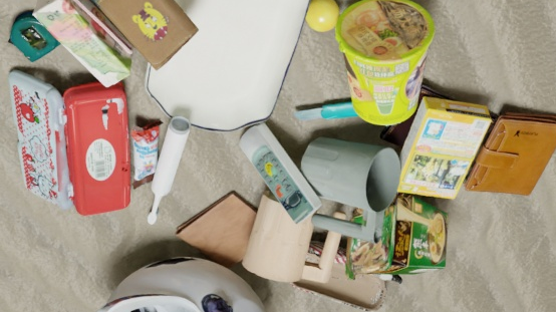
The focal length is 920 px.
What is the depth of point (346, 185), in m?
1.134
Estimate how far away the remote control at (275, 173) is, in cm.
117.7
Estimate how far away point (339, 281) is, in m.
1.305
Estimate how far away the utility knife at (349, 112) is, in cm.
116.6
